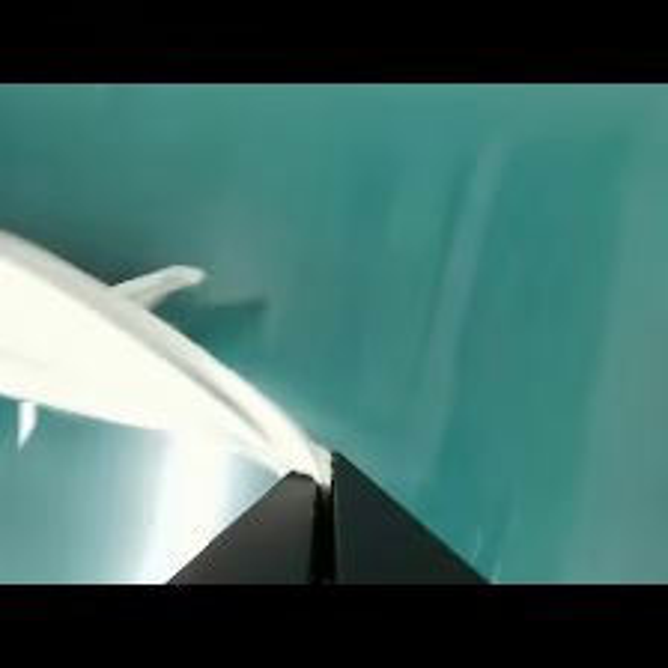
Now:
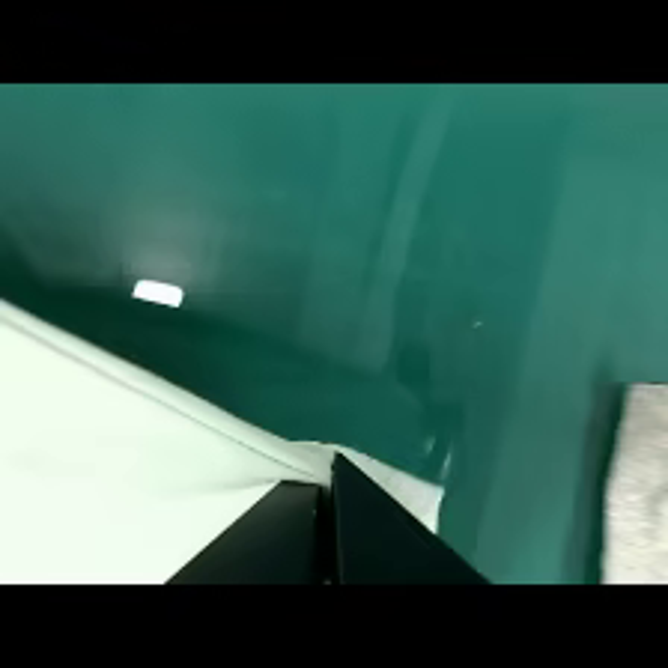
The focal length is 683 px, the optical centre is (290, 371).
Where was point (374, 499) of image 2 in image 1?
on the gripper
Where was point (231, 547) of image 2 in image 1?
on the gripper
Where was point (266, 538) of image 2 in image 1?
on the gripper
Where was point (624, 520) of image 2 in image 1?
out of view
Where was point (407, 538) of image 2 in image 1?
on the gripper
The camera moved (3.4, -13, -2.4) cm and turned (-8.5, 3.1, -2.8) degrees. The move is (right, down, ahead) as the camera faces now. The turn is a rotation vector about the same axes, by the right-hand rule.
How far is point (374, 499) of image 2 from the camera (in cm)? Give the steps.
In image 1: it moves with the camera, so can't triangulate
Depth ≈ 13.8 cm
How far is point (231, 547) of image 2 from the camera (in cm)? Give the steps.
In image 1: it moves with the camera, so can't triangulate
Depth ≈ 11.6 cm
